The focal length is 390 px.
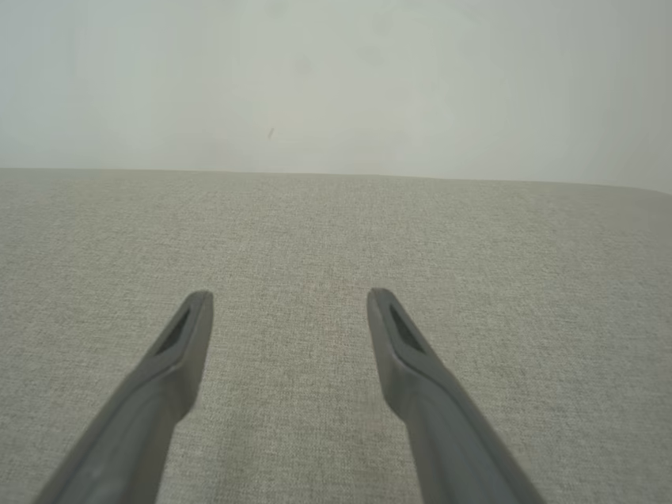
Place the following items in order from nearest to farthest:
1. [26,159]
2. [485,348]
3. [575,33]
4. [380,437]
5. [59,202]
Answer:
[380,437] → [485,348] → [59,202] → [575,33] → [26,159]

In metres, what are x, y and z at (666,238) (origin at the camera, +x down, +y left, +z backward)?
(-0.010, -0.261, -0.323)

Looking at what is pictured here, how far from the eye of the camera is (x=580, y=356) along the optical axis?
20.5 cm

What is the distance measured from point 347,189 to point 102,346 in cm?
25.6

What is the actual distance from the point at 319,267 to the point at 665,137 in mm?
561

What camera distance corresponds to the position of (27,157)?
0.608 metres

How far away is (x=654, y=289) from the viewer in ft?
0.847

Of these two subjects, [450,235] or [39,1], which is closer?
[450,235]

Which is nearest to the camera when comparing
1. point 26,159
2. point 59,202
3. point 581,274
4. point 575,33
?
point 581,274

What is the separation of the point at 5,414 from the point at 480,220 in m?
0.332

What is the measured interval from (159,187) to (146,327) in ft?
0.712

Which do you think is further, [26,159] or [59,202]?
[26,159]

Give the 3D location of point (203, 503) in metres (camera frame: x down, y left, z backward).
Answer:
(0.095, 0.050, -0.134)

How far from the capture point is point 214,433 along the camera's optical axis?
0.155 metres

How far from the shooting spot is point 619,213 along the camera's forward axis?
0.363 meters

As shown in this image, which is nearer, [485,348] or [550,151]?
[485,348]

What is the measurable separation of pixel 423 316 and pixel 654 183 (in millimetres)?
551

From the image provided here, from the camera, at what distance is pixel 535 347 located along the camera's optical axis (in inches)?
8.17

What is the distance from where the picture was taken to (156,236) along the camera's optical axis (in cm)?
28.2

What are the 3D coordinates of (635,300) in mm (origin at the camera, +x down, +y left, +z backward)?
(30, -184, -248)

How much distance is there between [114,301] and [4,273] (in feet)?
0.300

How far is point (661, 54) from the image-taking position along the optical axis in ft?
1.668

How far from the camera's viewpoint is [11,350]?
0.185 metres
